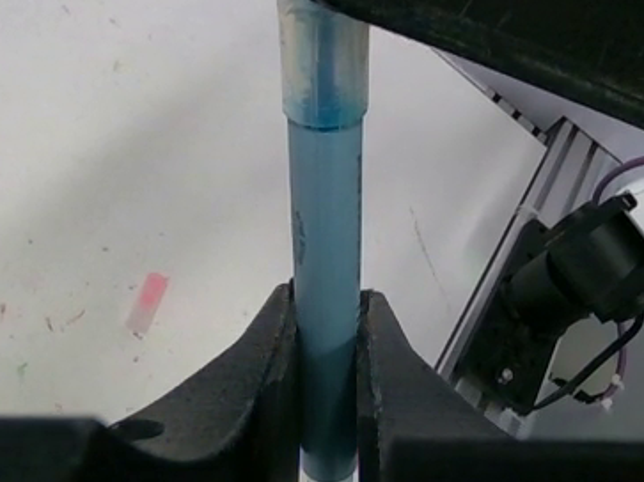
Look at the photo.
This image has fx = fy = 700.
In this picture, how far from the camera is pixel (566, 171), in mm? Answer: 741 mm
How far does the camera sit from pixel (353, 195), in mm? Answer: 104 mm
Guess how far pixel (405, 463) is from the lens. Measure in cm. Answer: 3.9 cm
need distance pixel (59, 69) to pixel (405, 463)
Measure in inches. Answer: 21.3 in
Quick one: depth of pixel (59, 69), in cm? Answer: 52.2 cm
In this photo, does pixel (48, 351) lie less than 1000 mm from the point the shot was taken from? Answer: Yes
